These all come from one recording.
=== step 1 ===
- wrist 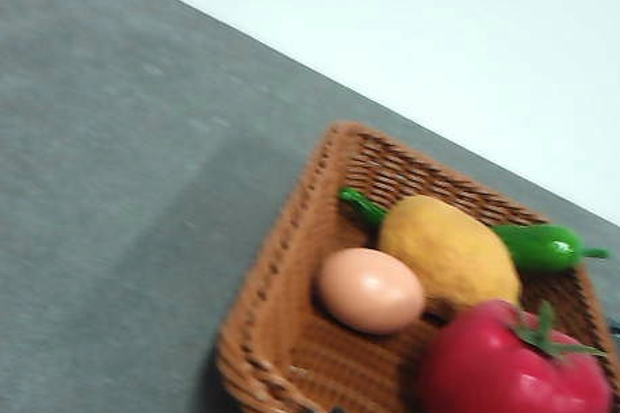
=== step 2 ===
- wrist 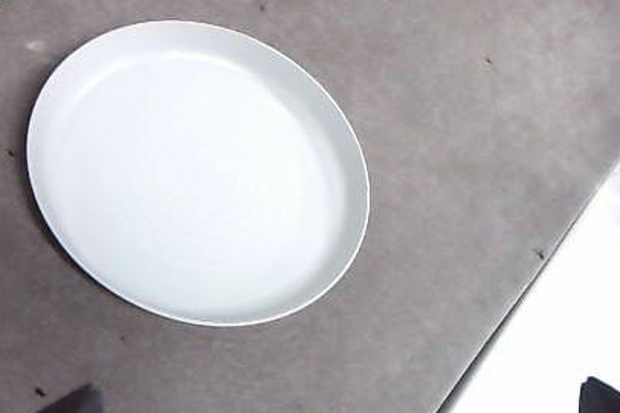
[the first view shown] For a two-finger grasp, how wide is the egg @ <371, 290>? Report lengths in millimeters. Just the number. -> 43
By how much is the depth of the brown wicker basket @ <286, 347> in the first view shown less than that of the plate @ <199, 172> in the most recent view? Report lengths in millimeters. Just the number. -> 100
